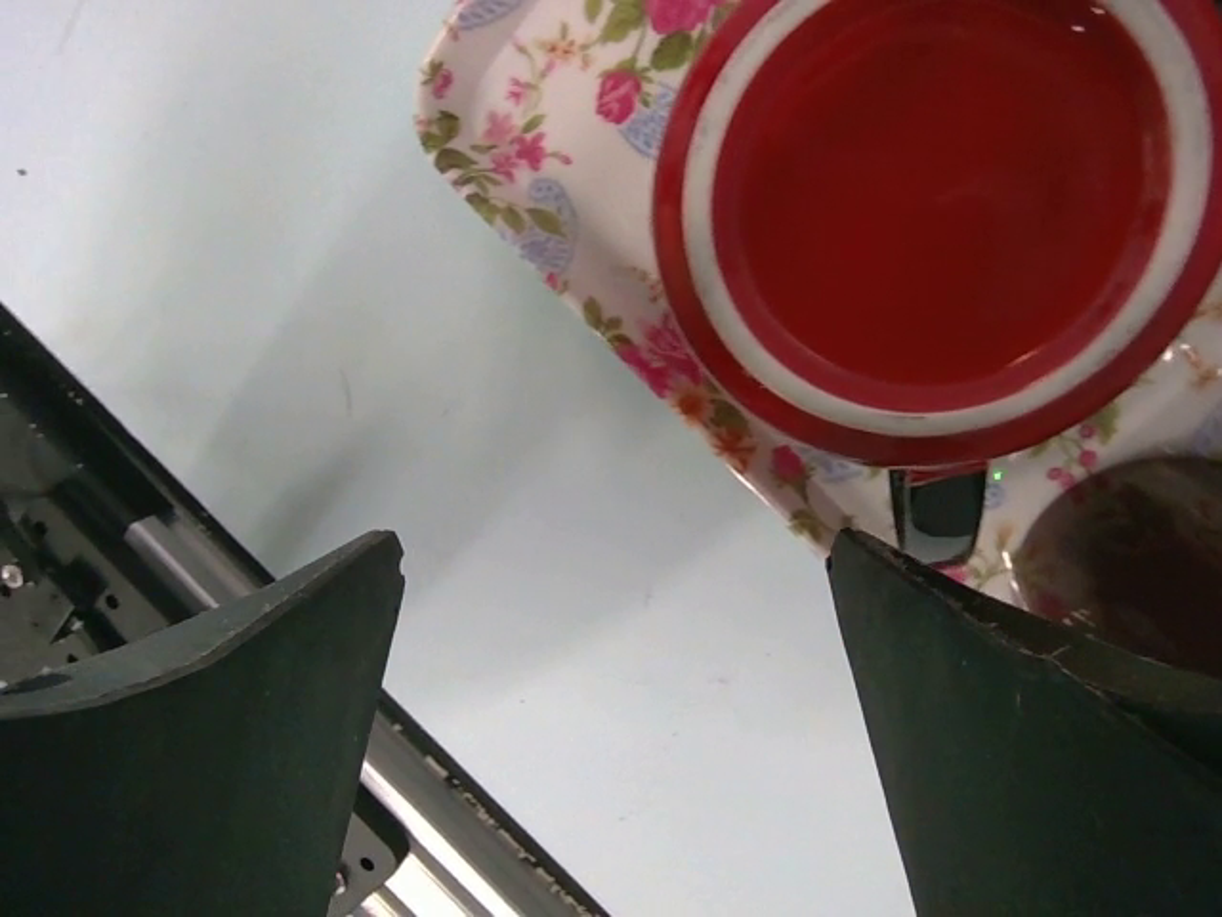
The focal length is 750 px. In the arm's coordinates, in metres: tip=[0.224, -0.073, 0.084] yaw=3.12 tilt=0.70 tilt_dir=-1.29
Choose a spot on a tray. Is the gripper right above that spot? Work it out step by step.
Tray: at (545, 94)
Spot straight below the gripper: (678, 466)
Error right in the picture: about -0.037 m
Error up in the picture: about 0.102 m
Picture right, in the arm's axes = (cos(yaw), sin(yaw)) = (cos(3.12), sin(3.12)) = (-1.000, 0.022)
Picture up, in the arm's axes = (-sin(yaw), cos(yaw)) = (-0.022, -1.000)
Move = error right * picture right + error up * picture up = -0.037 * (-1.000, 0.022) + 0.102 * (-0.022, -1.000) = (0.035, -0.103) m
Target = tip + move = (0.224, -0.073) + (0.035, -0.103) = (0.259, -0.176) m
Distance to move = sqrt(0.035^2 + (-0.103)^2) = 0.109 m
Lined up (within 0.02 m)? 0.109 >= 0.02, so no
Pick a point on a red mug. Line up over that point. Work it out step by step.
Red mug: at (940, 211)
Spot straight below the gripper: (678, 466)
Error right in the picture: about 0.054 m
Error up in the picture: about 0.061 m
Picture right, in the arm's axes = (cos(yaw), sin(yaw)) = (cos(3.12), sin(3.12)) = (-1.000, 0.022)
Picture up, in the arm's axes = (-sin(yaw), cos(yaw)) = (-0.022, -1.000)
Move = error right * picture right + error up * picture up = 0.054 * (-1.000, 0.022) + 0.061 * (-0.022, -1.000) = (-0.055, -0.060) m
Target = tip + move = (0.224, -0.073) + (-0.055, -0.060) = (0.169, -0.133) m
Distance to move = sqrt((-0.055)^2 + (-0.060)^2) = 0.081 m
Already lined up (within 0.02 m)? 0.081 >= 0.02, so no
